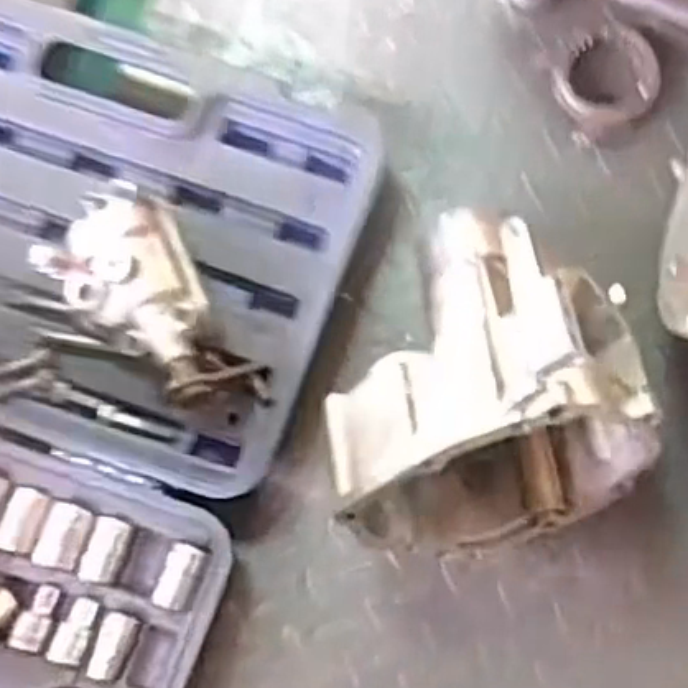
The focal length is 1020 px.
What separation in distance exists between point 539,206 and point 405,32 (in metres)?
0.163

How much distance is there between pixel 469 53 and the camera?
2.402 feet

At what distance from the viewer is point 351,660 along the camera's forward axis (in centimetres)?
64.9

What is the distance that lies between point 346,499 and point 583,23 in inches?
14.95

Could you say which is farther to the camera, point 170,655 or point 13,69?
point 13,69

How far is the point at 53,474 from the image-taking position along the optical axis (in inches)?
25.94

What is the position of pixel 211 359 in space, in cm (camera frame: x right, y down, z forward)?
(-8.3, 1.1, 67.1)

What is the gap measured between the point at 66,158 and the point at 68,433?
7.66 inches

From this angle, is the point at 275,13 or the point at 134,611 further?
the point at 275,13

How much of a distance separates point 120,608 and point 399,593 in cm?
17.2

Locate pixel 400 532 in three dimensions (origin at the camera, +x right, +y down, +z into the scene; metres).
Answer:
(0.034, 0.114, 0.614)

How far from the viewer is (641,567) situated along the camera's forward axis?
0.642 m

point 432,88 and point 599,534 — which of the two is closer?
point 599,534

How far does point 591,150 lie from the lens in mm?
700

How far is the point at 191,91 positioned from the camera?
0.709 m

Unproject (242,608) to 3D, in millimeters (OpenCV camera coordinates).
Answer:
(-65, 171, 665)

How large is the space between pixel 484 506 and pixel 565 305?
155mm

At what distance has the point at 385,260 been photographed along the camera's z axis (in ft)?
2.306

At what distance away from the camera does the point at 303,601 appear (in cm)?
66.2

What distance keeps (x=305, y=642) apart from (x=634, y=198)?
37.2 cm

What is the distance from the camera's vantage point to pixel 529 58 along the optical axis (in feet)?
2.364
